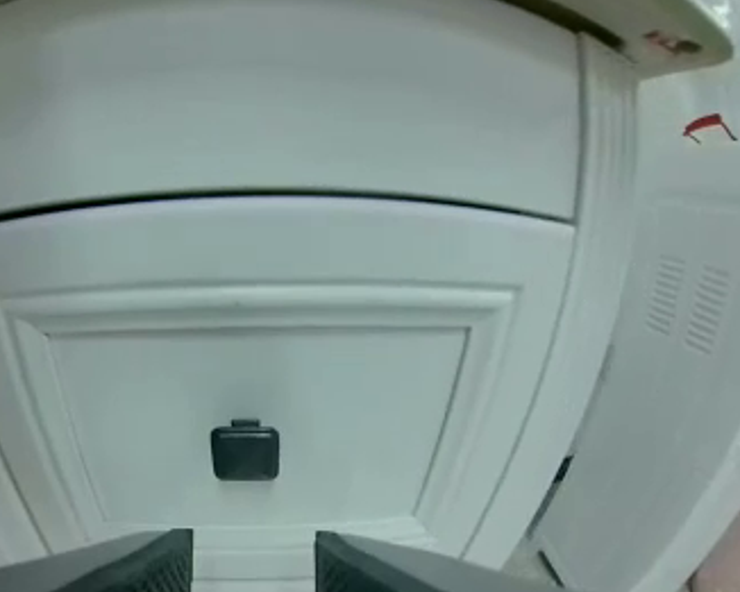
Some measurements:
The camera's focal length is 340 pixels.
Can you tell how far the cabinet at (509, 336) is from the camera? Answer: 192 millimetres
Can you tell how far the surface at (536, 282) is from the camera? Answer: 186 millimetres
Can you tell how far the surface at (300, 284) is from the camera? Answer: 152 millimetres
